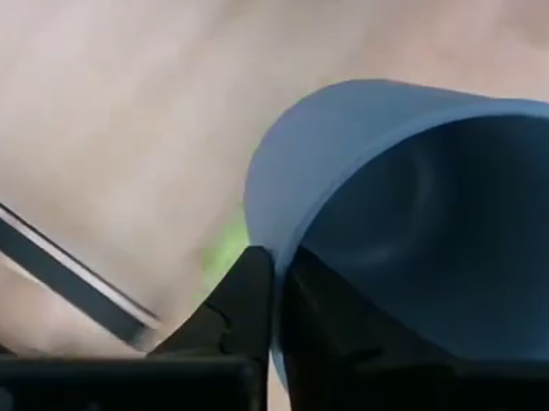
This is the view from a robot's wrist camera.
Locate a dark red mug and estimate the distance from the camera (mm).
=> I don't see the dark red mug anywhere in the frame.
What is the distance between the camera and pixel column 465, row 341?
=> 148 millimetres, roughly.
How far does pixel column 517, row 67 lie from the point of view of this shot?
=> Roughly 363 millimetres.
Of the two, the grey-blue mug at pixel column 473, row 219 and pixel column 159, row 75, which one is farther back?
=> The more distant is pixel column 159, row 75.
